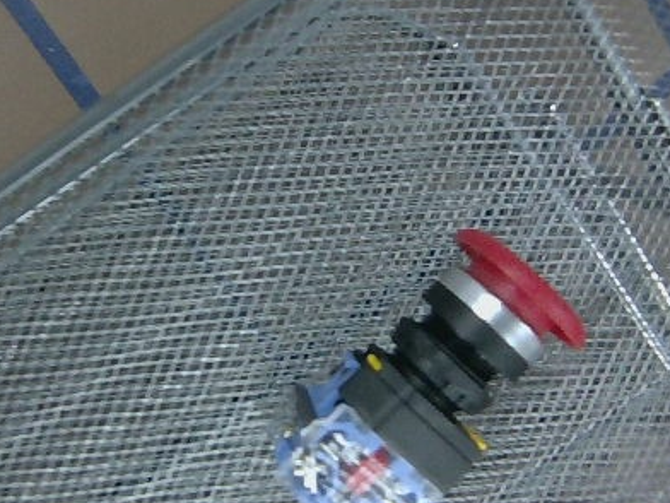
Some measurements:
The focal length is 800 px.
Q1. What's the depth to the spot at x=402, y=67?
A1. approx. 33.5 centimetres

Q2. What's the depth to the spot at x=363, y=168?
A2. approx. 31.9 centimetres

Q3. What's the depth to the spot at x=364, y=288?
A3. approx. 31.6 centimetres

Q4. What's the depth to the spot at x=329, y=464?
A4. approx. 21.8 centimetres

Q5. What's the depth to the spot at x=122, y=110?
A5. approx. 18.3 centimetres

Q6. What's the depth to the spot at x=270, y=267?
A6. approx. 31.1 centimetres

